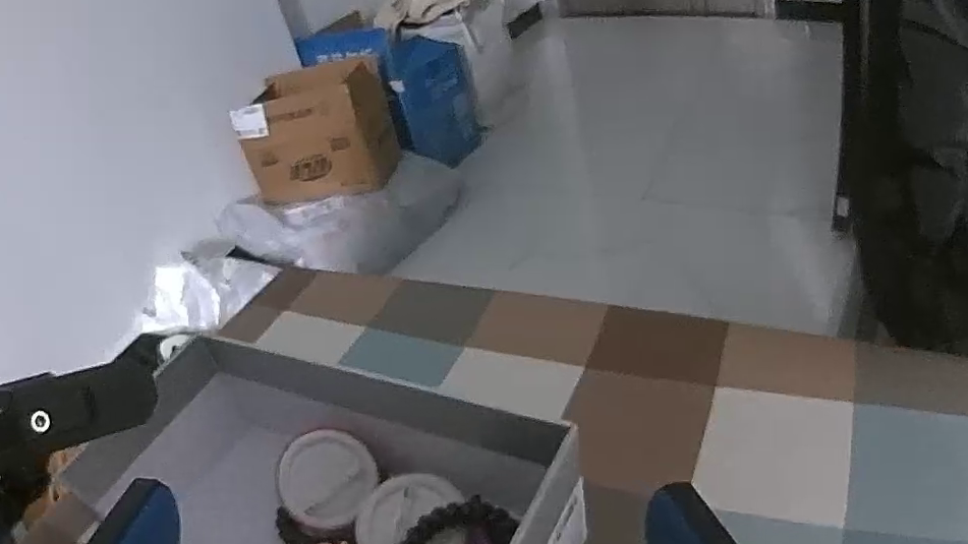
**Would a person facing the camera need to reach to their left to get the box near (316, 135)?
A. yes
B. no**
B

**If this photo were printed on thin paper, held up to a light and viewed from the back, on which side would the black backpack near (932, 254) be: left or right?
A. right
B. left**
B

